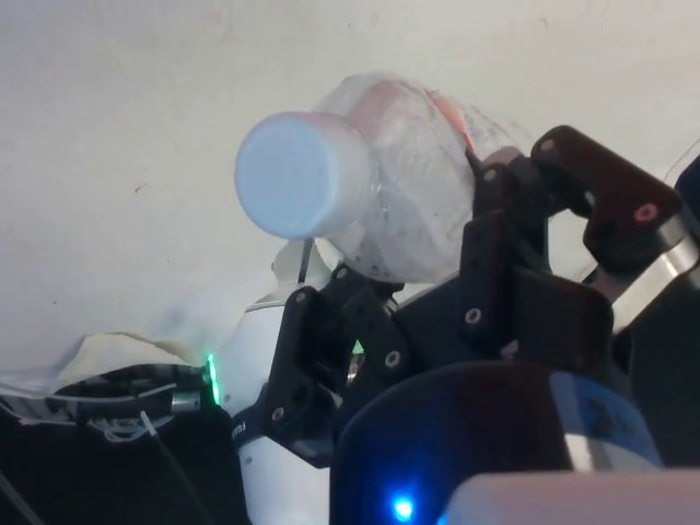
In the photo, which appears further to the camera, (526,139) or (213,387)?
(213,387)

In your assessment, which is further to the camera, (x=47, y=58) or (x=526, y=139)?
(x=526, y=139)

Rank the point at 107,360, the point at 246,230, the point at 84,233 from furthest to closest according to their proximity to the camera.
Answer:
the point at 107,360 → the point at 246,230 → the point at 84,233

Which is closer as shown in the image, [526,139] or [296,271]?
[526,139]

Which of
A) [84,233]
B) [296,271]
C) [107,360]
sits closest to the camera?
[84,233]

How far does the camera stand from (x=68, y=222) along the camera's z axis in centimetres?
57.6

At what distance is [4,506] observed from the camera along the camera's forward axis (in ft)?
3.280

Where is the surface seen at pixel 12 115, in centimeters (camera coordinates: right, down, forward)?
(-23.1, -10.8, 45.7)

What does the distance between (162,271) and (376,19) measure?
1.165 feet

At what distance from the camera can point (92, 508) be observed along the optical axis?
1.041 m

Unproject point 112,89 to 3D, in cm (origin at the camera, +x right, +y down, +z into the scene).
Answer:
(-16.3, -12.6, 45.6)

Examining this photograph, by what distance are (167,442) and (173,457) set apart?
0.086 feet

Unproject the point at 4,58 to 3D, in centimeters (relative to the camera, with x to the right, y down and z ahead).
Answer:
(-21.5, -13.4, 41.5)

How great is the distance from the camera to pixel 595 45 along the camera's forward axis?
523 mm

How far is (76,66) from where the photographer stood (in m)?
0.433

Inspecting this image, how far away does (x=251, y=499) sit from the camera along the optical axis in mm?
726

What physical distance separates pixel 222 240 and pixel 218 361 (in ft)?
0.623

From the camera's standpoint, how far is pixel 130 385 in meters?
0.890

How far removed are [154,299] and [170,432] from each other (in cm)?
40.4

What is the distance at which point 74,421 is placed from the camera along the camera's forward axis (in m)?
0.977

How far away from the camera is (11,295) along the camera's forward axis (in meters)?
0.662

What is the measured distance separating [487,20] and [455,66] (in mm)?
44

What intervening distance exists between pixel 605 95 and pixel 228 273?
40.4 cm
